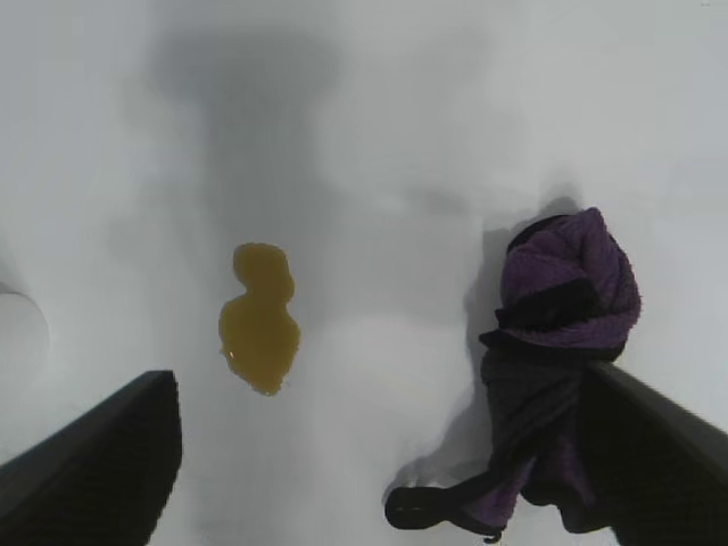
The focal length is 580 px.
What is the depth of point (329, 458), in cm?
27.3
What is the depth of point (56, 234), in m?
0.32
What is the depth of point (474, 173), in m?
0.25
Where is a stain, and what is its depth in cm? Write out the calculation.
Location: (258, 332)
Endpoints: (259, 243), (259, 391)
Span in pixels = 391 - 243 = 148 px
Physical span: about 7.2 cm
Depth = focal length * physical span / span in pixels = 580 * 7.2 / 148 = 28.2 cm
